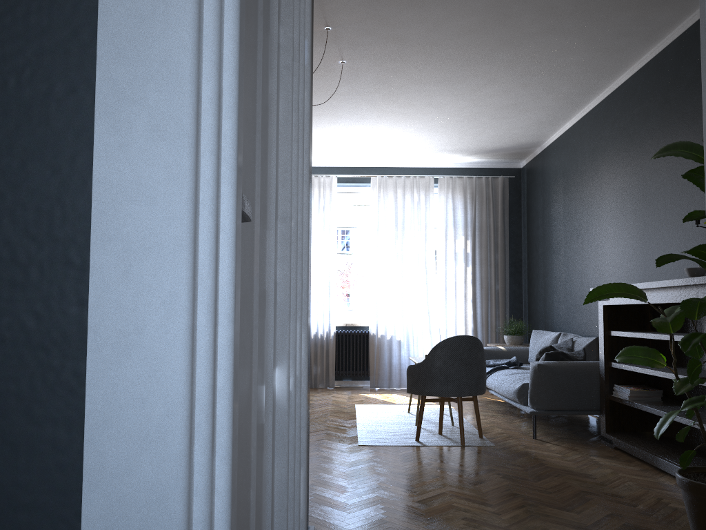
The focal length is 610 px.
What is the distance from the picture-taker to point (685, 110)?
426cm

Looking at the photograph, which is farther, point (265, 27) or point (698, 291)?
point (698, 291)

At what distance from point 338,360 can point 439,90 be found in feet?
12.8

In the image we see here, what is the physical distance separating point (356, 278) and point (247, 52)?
7.28 metres

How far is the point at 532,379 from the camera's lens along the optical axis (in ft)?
15.7

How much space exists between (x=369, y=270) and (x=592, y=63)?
389 cm

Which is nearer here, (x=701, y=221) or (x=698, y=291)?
(x=698, y=291)

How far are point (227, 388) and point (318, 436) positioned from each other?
4.47 meters

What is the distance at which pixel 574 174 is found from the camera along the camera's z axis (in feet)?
20.8

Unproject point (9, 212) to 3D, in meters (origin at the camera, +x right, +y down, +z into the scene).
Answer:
(-0.28, -0.05, 0.50)

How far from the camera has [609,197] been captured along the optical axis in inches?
216

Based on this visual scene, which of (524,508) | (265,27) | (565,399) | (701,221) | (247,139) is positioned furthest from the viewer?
(565,399)

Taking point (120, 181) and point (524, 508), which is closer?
point (120, 181)

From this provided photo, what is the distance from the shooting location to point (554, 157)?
6.97 m

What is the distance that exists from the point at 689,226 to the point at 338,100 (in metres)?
3.25

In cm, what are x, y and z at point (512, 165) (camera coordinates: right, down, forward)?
(216, -147, 828)

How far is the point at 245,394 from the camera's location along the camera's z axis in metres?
1.13

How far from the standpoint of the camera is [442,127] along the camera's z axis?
21.9 ft

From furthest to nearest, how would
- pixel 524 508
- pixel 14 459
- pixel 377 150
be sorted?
pixel 377 150 → pixel 524 508 → pixel 14 459

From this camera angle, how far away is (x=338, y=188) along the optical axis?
845 centimetres

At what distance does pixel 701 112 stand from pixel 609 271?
5.78 ft

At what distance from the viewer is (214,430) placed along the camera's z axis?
486mm

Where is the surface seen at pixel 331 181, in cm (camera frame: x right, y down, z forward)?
(-28, -122, 803)
